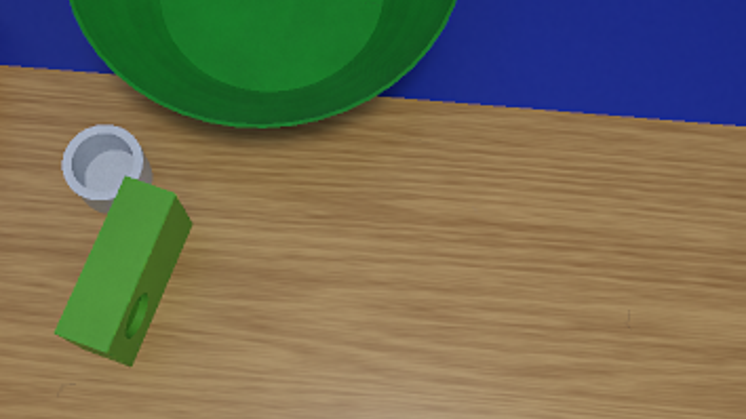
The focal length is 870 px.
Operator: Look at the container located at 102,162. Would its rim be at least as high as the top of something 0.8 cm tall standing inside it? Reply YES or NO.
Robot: YES
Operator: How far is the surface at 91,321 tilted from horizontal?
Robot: Roughly 0 deg
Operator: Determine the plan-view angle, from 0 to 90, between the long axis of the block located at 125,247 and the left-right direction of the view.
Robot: Roughly 70 deg
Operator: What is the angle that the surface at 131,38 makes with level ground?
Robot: Roughly 48 deg
